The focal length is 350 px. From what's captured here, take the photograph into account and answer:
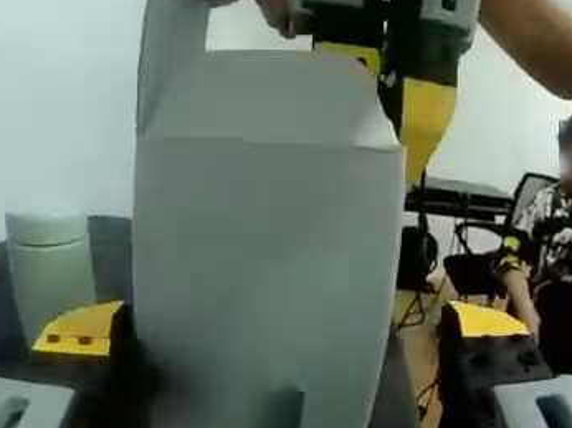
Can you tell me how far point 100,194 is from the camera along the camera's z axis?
2.740 feet

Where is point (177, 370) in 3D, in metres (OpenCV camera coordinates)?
(-0.030, 0.045, 0.088)

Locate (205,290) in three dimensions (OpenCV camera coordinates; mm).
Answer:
(-20, 20, 86)

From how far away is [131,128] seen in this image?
3.089ft

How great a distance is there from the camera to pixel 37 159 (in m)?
0.596

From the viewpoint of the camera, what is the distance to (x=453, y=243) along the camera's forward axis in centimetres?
242.6

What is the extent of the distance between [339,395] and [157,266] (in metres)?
0.063

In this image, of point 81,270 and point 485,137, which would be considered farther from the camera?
point 485,137

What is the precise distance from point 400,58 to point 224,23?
5.689 ft

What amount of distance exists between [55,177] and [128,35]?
470 mm

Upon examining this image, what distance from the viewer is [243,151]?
0.082m

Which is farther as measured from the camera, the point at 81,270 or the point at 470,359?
the point at 81,270

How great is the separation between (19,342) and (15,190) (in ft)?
1.379

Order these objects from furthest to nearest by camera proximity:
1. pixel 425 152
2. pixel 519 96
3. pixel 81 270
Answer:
pixel 519 96
pixel 81 270
pixel 425 152

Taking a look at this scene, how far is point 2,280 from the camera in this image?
1.242ft

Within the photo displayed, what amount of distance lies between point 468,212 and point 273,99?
0.712 meters

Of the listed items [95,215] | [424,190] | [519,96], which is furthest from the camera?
[519,96]

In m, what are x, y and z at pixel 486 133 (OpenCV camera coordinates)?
(1.505, -0.543, 2.243)

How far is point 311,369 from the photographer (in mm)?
91

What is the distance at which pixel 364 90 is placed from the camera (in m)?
0.088

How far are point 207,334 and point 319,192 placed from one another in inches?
1.87

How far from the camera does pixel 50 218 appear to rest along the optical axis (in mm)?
182

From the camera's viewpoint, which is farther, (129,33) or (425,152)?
(129,33)
